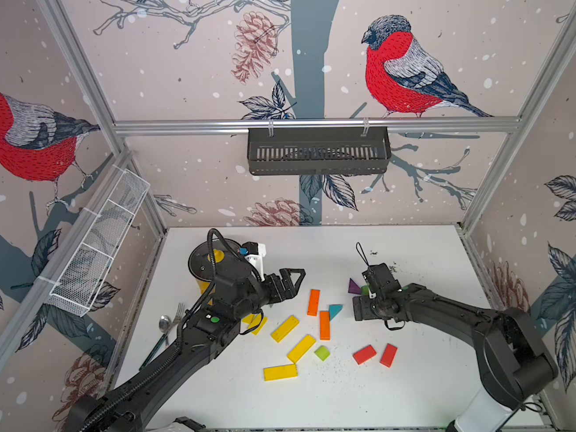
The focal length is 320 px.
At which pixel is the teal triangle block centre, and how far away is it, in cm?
(334, 308), 100.1 cm
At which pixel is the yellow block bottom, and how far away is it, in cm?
(286, 371), 87.2 cm
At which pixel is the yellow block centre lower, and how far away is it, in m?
(307, 341), 0.934 m
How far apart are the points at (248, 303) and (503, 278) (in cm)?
87.0
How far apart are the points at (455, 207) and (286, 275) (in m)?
0.843
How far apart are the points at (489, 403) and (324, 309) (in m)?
0.526
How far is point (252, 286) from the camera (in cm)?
60.7
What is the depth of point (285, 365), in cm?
88.6
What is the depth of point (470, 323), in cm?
52.0
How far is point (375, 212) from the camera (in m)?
1.225
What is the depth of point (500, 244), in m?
1.097
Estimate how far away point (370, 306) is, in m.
0.852
